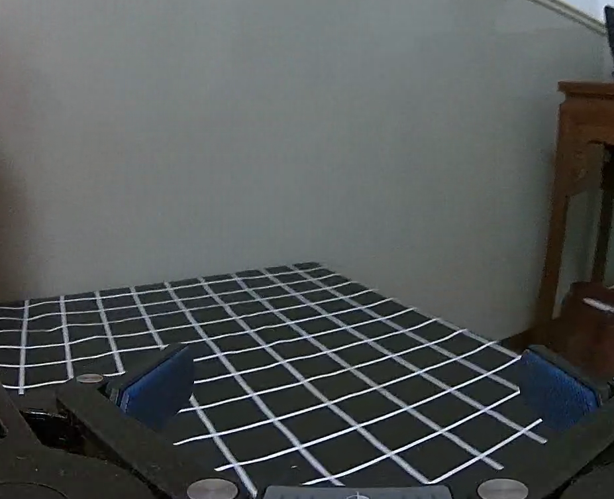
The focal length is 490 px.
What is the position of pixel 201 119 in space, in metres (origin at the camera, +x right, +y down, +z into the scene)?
(-0.141, -0.169, 0.627)

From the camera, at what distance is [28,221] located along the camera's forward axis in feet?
1.775

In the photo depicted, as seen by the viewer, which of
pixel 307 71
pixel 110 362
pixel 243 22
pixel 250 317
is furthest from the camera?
pixel 307 71

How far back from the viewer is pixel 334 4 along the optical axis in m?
0.684

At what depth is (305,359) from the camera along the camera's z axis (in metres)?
0.439

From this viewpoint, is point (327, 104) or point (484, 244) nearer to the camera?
point (327, 104)

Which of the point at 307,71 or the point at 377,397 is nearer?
the point at 377,397

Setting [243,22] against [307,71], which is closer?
[243,22]

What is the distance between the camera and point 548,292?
3.036 feet

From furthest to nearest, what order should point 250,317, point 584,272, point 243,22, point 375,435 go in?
point 584,272, point 243,22, point 250,317, point 375,435

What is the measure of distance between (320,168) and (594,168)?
26.52 inches

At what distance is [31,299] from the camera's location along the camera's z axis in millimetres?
539

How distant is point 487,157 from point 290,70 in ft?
1.480

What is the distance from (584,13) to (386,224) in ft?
2.621

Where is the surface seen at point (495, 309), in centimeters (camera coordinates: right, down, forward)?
(40.1, 13.1, 100.4)

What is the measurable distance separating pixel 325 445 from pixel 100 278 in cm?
41.0

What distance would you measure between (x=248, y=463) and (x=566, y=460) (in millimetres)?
268

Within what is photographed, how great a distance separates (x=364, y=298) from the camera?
590 mm

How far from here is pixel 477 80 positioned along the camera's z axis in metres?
0.857

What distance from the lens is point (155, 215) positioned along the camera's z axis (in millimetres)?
622

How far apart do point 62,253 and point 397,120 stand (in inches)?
21.57

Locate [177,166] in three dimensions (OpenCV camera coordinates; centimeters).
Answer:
(-16.9, -10.6, 62.4)

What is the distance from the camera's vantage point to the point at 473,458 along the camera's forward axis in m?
0.288
